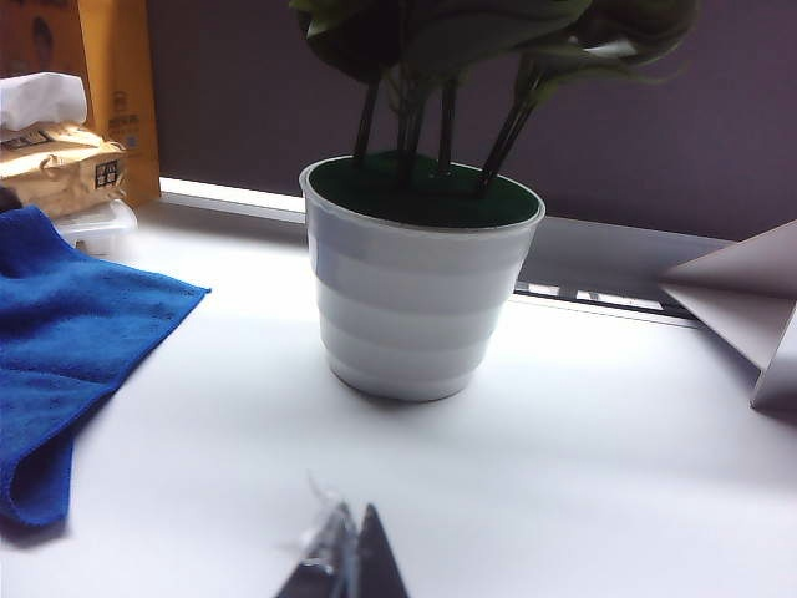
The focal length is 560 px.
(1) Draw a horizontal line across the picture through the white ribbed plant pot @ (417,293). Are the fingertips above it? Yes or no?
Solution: No.
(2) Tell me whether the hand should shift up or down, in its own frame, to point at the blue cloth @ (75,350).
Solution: You'd move down.
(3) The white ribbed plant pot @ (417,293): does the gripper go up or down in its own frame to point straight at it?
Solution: It's down.
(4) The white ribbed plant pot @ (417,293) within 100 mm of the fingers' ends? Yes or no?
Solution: no
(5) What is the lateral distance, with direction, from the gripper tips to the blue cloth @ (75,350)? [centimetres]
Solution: 22.0 cm left, more or less.
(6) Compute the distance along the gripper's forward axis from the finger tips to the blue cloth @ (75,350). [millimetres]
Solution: About 255 mm, forward only.
